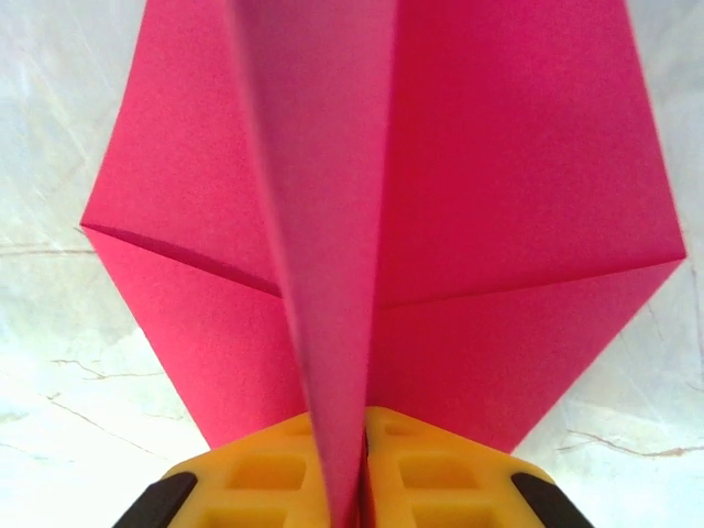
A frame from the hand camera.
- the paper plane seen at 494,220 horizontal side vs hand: right
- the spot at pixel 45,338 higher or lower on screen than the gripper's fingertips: higher
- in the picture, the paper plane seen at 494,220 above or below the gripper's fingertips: above
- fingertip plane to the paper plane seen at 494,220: 0.008 m
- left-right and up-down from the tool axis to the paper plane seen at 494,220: 0.026 m right, 0.045 m up
